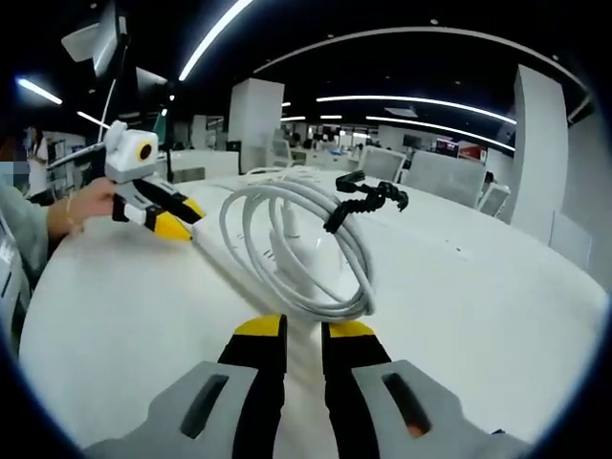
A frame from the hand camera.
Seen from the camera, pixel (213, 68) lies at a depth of 3.015 m.
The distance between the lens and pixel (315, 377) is 0.098 m.
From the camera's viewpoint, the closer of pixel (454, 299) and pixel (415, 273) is pixel (454, 299).
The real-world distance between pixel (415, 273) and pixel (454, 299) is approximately 0.058 m.
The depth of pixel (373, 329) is 0.135 m.
